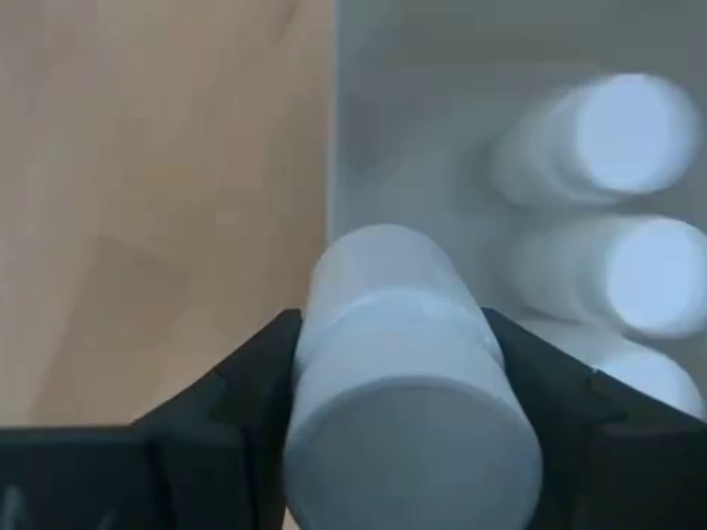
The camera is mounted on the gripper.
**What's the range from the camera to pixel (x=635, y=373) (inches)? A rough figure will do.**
approximately 6 in

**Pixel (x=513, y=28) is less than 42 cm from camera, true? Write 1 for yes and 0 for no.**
1

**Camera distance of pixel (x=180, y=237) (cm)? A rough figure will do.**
approximately 21 cm

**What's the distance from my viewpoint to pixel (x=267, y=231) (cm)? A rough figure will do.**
approximately 21 cm

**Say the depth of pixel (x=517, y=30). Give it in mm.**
approximately 210 mm

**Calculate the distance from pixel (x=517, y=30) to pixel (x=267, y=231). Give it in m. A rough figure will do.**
approximately 0.14 m

